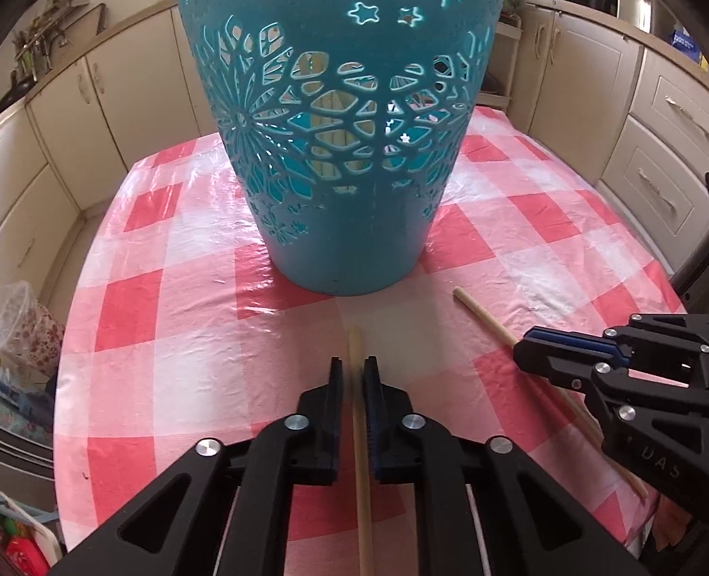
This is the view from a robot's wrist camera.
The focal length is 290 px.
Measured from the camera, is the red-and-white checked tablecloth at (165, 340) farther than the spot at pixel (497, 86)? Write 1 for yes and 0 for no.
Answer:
0
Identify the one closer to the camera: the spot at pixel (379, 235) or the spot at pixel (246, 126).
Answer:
spot at pixel (246, 126)
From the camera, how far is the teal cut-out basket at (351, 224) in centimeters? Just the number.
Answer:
11.5
